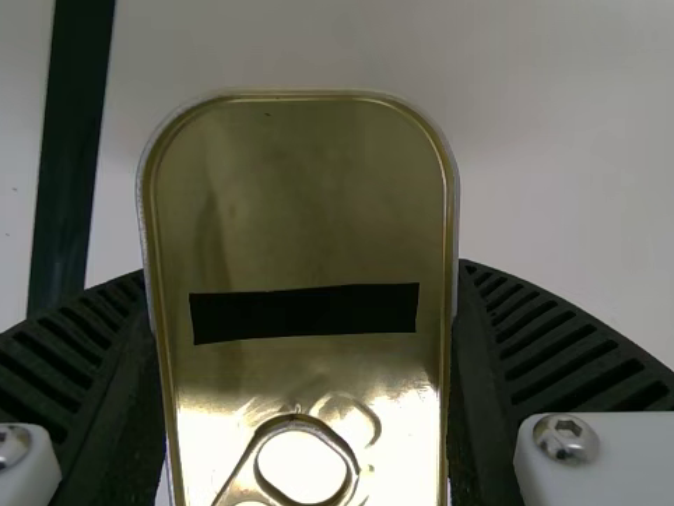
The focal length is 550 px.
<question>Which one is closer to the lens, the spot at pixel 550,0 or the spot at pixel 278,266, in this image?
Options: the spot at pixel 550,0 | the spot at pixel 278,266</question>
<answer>the spot at pixel 278,266</answer>
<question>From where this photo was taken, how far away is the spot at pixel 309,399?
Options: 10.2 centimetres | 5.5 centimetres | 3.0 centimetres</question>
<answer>10.2 centimetres</answer>
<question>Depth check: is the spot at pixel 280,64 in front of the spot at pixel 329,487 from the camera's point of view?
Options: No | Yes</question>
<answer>No</answer>
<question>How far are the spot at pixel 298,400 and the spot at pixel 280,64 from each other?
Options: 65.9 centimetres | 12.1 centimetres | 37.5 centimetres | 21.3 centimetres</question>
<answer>12.1 centimetres</answer>
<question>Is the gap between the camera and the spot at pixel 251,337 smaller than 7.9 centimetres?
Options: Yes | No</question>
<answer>No</answer>
